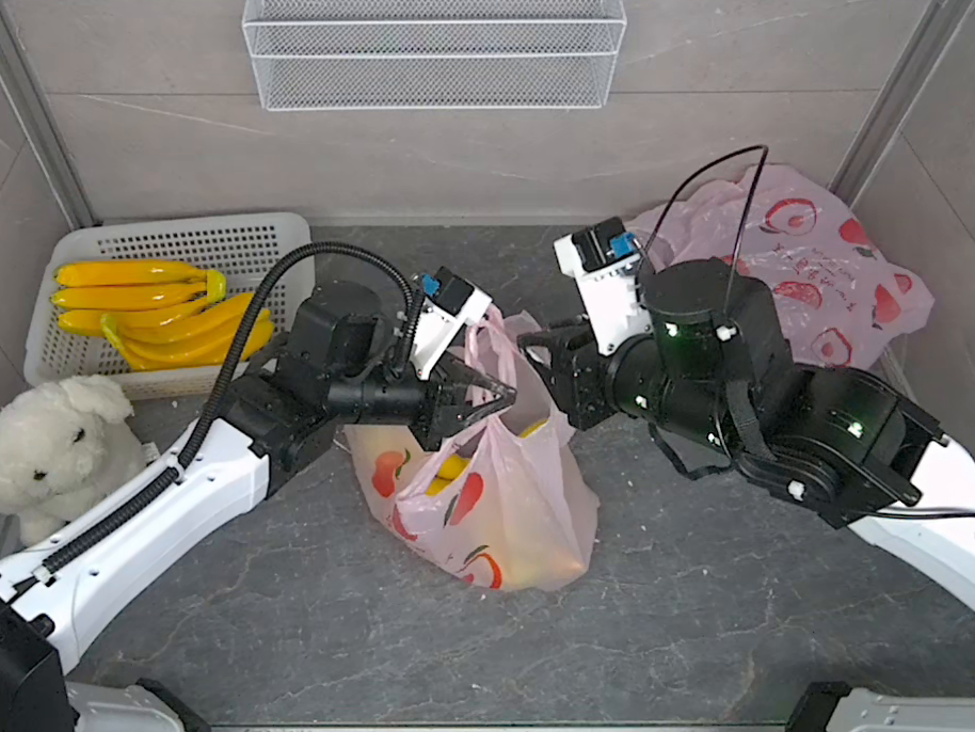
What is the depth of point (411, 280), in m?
0.66
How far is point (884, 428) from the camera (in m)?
0.44
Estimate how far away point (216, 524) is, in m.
0.54
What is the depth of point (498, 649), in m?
0.83
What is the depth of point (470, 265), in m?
1.18
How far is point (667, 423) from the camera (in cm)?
52.5
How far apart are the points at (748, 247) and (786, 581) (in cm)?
44.9
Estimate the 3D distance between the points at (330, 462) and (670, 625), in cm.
43.1
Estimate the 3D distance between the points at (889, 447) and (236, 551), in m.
0.70
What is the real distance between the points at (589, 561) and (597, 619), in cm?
9.2
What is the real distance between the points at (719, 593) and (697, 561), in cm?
4.0
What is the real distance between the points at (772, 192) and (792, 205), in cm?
3.3
